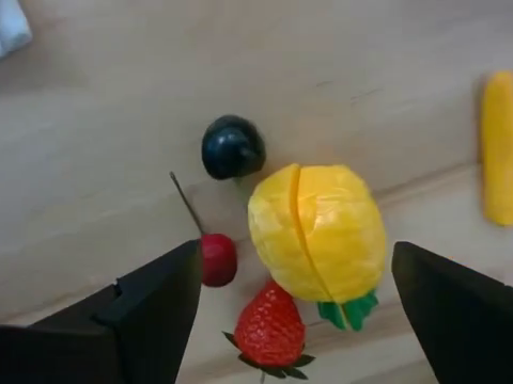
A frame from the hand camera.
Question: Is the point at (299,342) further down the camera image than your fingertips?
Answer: yes

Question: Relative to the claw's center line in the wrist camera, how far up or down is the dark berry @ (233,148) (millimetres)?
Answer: up 28 mm

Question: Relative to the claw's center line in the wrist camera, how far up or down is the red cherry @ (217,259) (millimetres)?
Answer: down 18 mm

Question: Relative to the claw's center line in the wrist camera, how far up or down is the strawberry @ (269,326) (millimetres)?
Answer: down 48 mm

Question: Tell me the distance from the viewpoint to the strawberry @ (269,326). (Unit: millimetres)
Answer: 148 mm

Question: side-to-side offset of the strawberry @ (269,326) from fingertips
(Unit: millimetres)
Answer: left 9 mm

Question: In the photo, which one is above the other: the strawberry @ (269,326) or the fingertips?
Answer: the fingertips

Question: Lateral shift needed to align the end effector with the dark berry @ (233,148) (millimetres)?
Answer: left 23 mm

